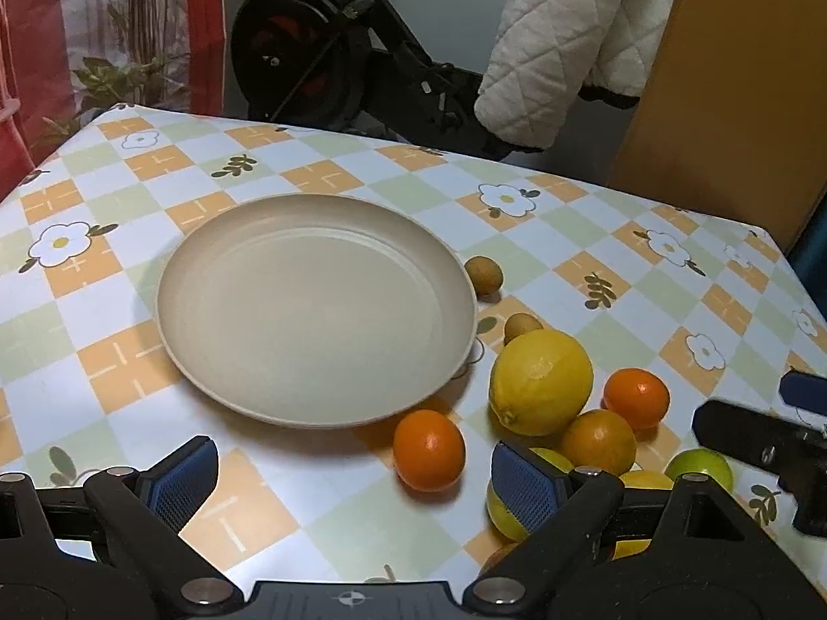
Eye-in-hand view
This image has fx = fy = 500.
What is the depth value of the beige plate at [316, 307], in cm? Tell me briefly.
The range from the camera to the beige plate at [316, 307] is 31.4 cm.
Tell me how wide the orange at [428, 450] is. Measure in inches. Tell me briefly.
Edge to edge, the orange at [428, 450] spans 1.4 in.
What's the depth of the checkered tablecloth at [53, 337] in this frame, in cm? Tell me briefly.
The range from the camera to the checkered tablecloth at [53, 337] is 28.1 cm.
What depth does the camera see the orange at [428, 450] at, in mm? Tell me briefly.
The orange at [428, 450] has a depth from the camera of 227 mm.
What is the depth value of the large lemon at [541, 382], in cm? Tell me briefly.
In camera coordinates, the large lemon at [541, 382] has a depth of 24.1 cm.
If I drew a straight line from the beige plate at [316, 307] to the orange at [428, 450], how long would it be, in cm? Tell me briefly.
The distance from the beige plate at [316, 307] to the orange at [428, 450] is 12.6 cm.
